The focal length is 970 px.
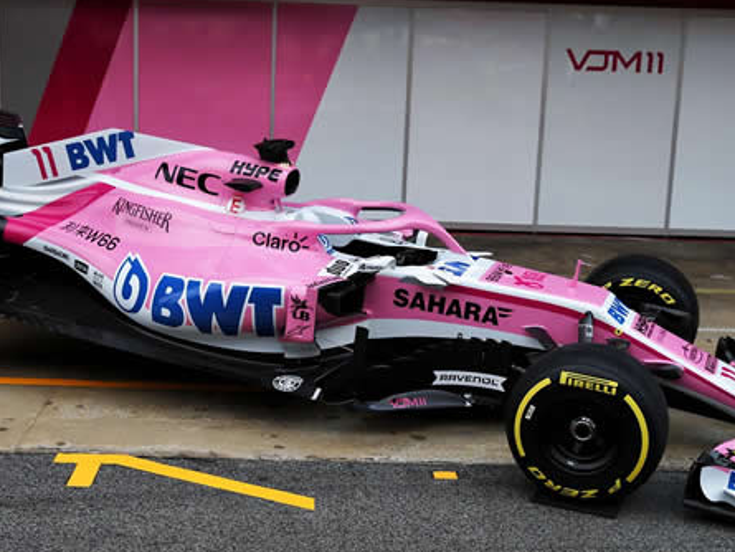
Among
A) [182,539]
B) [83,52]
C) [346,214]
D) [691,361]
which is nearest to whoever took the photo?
[182,539]

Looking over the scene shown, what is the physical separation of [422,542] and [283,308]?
5.78 ft

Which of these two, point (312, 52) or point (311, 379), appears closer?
point (311, 379)

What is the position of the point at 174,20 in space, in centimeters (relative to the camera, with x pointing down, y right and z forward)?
(-304, -230, 1144)

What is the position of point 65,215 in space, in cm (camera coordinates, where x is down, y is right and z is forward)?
(-42, -209, 667)

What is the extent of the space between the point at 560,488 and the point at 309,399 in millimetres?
1672

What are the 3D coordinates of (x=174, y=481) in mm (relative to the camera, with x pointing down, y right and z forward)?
(1122, -1056, 5325)

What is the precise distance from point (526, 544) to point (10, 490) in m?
2.69

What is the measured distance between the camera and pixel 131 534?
186 inches

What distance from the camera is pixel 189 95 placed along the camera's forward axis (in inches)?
457

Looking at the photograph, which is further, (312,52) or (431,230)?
(312,52)

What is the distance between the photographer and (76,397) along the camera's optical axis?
649cm

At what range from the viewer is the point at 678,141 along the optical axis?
39.4 feet

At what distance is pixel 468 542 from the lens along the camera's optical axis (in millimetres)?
4837

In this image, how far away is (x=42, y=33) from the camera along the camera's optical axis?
11454 mm

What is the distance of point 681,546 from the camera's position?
4894 mm

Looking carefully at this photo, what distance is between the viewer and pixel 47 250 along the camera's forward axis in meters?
6.60

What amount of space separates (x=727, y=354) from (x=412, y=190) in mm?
6000

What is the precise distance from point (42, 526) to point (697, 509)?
10.9ft

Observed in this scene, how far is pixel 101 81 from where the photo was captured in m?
11.6

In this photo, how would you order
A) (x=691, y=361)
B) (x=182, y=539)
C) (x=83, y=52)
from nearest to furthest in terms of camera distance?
1. (x=182, y=539)
2. (x=691, y=361)
3. (x=83, y=52)

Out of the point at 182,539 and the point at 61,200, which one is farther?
the point at 61,200

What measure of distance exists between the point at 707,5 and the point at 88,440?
31.4ft
